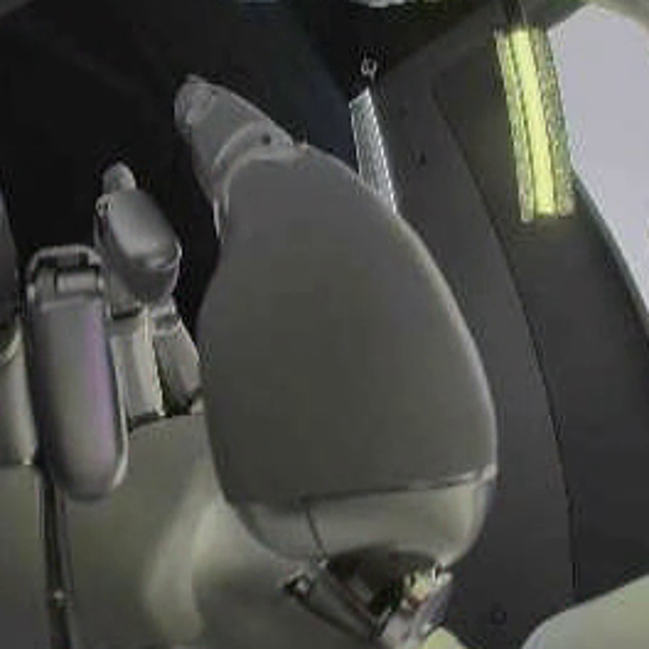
> Estimate the camera's range to the spot at <414, 168>.
2.09 m.
> Estimate the camera's range to the spot at <492, 170>.
1.72 m.
> Estimate the camera's range to the spot at <495, 192>.
1.69 m.
> Estimate the camera's range to the spot at <416, 38>.
2.34 m.
> Estimate the camera's range to the spot at <483, 293>.
1.63 m.
